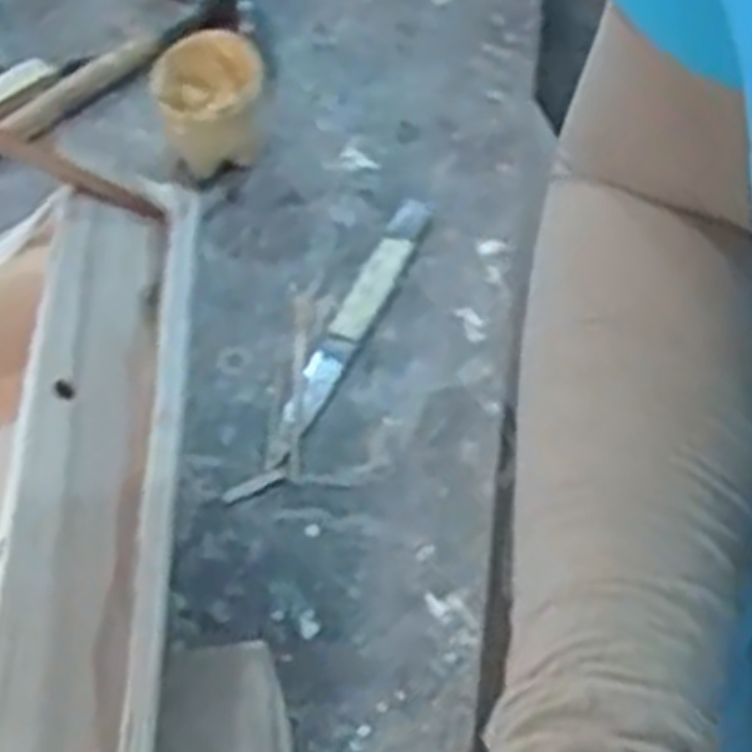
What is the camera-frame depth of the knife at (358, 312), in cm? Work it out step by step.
Opposite edges: (425, 205), (289, 433)
Real span across the line of sight ≈ 12.6 cm
Span in pixels = √((425 − 289)² + (433 − 205)²) = 265 px
Focal length ≈ 1320 px
Depth = focal length × real span ÷ span in pixels = 1320 × 12.6 ÷ 265 = 62.8 cm
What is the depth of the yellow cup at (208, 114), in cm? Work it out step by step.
Opposite edges: (205, 30), (205, 181)
Real span across the line of sight ≈ 8.0 cm
Span in pixels = 181 − 30 = 151 px
Depth = focal length × real span ÷ span in pixels = 1320 × 8.0 ÷ 151 = 69.9 cm
